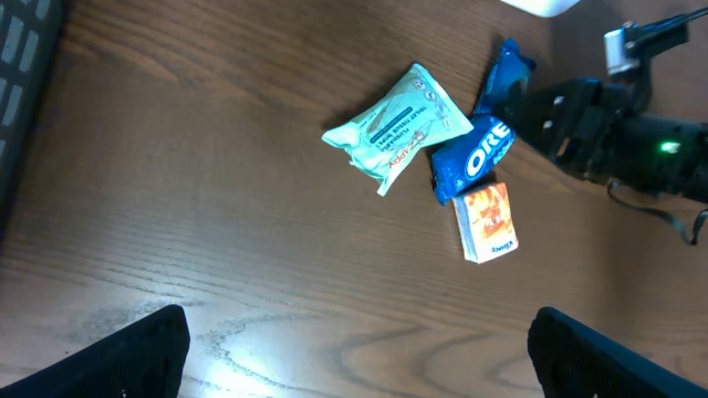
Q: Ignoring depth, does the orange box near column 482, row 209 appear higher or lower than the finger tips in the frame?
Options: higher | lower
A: higher
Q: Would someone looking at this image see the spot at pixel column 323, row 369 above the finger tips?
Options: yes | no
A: no
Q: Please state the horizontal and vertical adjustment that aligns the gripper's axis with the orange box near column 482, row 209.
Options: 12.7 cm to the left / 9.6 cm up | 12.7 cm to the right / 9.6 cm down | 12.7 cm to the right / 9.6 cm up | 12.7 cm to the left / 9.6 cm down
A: 12.7 cm to the right / 9.6 cm down
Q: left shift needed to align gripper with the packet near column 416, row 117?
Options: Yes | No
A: No
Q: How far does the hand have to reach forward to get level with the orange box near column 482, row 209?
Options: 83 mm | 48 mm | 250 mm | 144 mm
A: 250 mm
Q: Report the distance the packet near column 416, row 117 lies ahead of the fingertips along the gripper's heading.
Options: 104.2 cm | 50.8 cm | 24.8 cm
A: 24.8 cm
